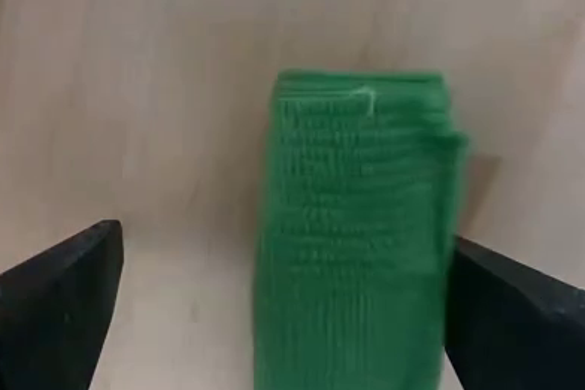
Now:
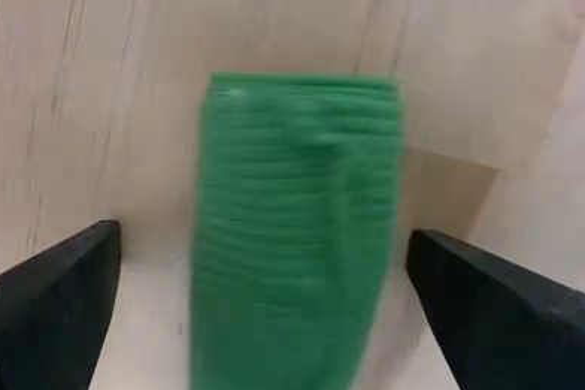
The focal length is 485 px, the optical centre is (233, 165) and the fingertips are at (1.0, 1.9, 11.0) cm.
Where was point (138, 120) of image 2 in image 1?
[154, 118]
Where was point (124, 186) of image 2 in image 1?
[144, 183]
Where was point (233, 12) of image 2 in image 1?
[245, 9]
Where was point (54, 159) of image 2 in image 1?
[72, 154]
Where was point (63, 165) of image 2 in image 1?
[81, 160]
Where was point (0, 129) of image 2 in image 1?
[19, 125]
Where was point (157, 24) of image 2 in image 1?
[172, 22]
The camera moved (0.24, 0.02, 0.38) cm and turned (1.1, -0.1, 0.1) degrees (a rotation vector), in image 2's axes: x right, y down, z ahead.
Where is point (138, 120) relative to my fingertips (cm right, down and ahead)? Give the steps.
Match in image 1: (154, 118)
Lens distortion: small
Without the rotation = (154, 118) rotated by (-1.1, 0.1, -0.1) degrees = (155, 128)
Parallax in x = 155 − 138 = 17 px
Pixels from centre = 155 − 233 = -78 px
Depth = (focal length × move right − pixels from centre × move ahead) ÷ parallax = (485 × 0.24 − (-78) × 0.38) ÷ 17 = (116.4 − (-29.64)) ÷ 17 = 146.04 ÷ 17 = 8.6 cm
Right of the camera = (x − centre x) × depth ÷ focal length = (138 − 233) × 8.6 ÷ 485 = -1.7 cm
Down from the camera = (y − centre y) × depth ÷ focal length = (120 − 165) × 8.6 ÷ 485 = -0.8 cm
Offset = (right, down, depth) − fingertips = (-1.7, -0.8, 8.6) − (1.0, 1.9, 11.0) = (-2.7, -2.7, -2.4) cm
Would closing now pinch that exact spot? no
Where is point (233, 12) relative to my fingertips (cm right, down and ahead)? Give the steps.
Match in image 1: (245, 9)
Lens distortion: small
Without the rotation = (245, 9) rotated by (-1.1, 0.1, -0.1) degrees = (246, 19)
Parallax in x = 246 − 233 = 13 px
Pixels from centre = 246 − 233 = 13 px
Depth = (focal length × move right − pixels from centre × move ahead) ÷ parallax = (485 × 0.24 − 13 × 0.38) ÷ 13 = (116.4 − 4.94) ÷ 13 = 111.46 ÷ 13 = 8.6 cm
Right of the camera = (x − centre x) × depth ÷ focal length = (233 − 233) × 8.6 ÷ 485 = 0.0 cm
Down from the camera = (y − centre y) × depth ÷ focal length = (12 − 165) × 8.6 ÷ 485 = -2.7 cm
Offset = (right, down, depth) − fingertips = (0.0, -2.7, 8.6) − (1.0, 1.9, 11.0) = (-1.0, -4.6, -2.4) cm
Would closing now pinch that exact spot? no
